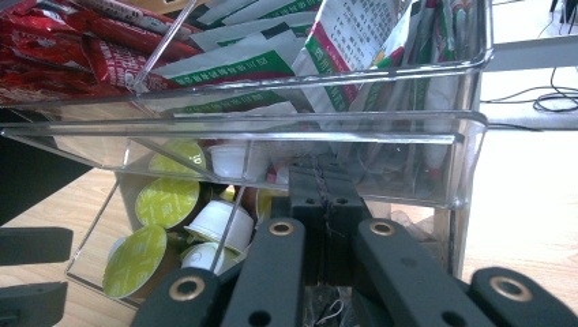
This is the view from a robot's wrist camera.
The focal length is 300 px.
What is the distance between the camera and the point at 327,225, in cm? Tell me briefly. The point at 327,225 has a depth from the camera of 8.2 cm.
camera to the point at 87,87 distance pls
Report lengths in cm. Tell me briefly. The distance from the camera to the point at 87,87 is 13.7 cm.
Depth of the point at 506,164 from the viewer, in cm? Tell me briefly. Relative to the camera, the point at 506,164 sits at a depth of 34.2 cm.
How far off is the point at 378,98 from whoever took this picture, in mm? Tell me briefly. The depth of the point at 378,98 is 108 mm.
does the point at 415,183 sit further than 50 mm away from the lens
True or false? true
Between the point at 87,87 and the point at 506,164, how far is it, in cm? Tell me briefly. Going straight from the point at 506,164 to the point at 87,87 covers 40.4 cm.
